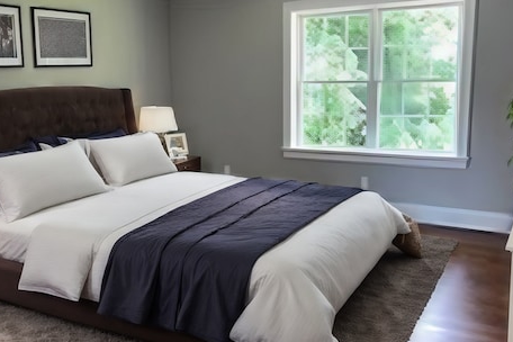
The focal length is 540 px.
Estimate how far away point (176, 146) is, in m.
5.633
